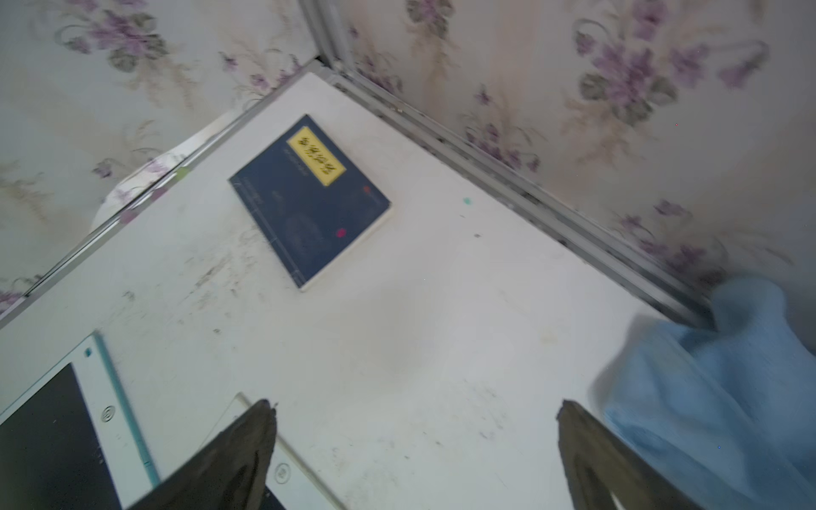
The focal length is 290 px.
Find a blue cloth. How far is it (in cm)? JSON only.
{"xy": [709, 406], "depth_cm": 20.8}
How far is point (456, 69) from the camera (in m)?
0.33
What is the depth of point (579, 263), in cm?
27.6
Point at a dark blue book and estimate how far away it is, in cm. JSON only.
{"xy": [315, 206], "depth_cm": 33.0}
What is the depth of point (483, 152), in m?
0.39
